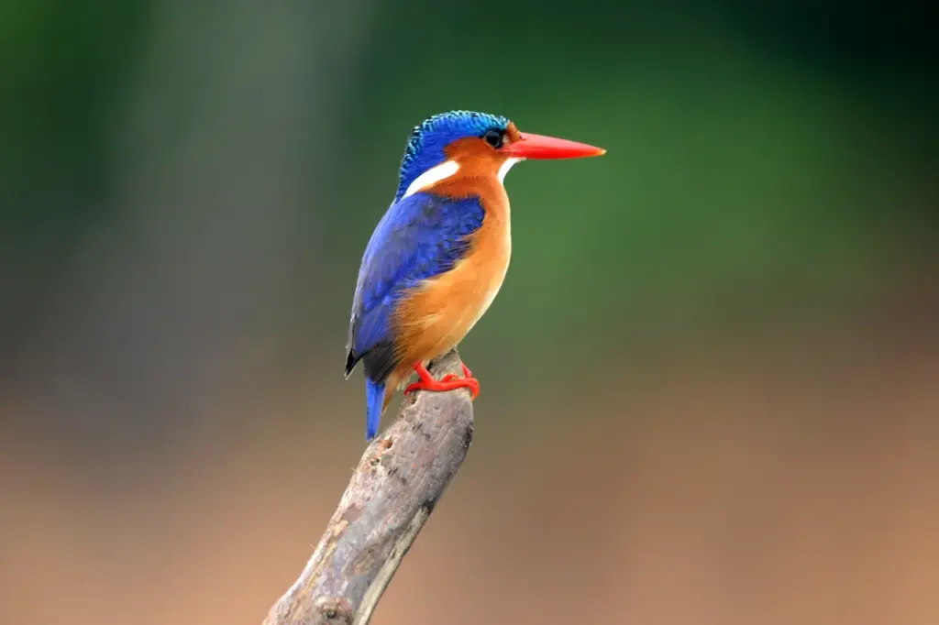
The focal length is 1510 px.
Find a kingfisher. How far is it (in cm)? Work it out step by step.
Location: (438, 251)
Endpoints: (365, 437), (498, 116)
Size in pixels = sqrt((498 - 365)**2 + (437 - 116)**2) = 347 px
True size ~ 10.4 cm
Distance = focal length * true size / size in pixels = 1510 * 10.4 / 347 = 45.3 cm
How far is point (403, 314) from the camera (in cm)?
44.4
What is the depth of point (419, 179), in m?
0.47
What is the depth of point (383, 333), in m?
0.44
